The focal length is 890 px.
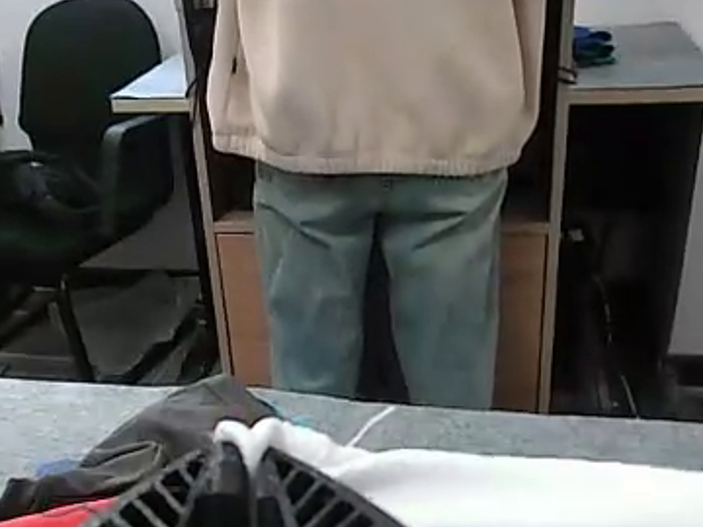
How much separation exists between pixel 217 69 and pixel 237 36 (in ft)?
0.18

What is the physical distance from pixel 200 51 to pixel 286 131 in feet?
1.02

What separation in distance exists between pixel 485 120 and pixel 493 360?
369 millimetres

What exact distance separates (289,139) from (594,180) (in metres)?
0.90

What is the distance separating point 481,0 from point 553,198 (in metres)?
0.38

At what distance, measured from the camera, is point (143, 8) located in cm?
204.4

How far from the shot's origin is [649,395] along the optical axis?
1.82 metres

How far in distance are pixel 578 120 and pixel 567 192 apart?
0.488ft

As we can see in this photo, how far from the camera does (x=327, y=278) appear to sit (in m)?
1.19

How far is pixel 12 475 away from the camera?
0.60 meters

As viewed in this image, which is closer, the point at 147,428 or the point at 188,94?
the point at 147,428

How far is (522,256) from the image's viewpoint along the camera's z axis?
1.31m

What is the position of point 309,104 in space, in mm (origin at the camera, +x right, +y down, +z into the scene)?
(-50, -187, 1056)

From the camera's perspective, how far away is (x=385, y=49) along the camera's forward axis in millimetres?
1032

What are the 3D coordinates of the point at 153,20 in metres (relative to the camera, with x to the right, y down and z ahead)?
(-0.458, -0.561, 2.054)

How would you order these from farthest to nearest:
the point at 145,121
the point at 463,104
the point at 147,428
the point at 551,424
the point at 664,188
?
the point at 145,121, the point at 664,188, the point at 463,104, the point at 551,424, the point at 147,428

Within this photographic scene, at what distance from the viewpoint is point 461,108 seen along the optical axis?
41.71 inches

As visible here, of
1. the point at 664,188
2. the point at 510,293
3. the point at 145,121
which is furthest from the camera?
the point at 145,121

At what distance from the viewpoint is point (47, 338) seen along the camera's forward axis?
2244mm

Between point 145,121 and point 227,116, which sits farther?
point 145,121

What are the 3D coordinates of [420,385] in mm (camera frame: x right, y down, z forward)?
(97, 172, 1255)

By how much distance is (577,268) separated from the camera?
182.8 centimetres
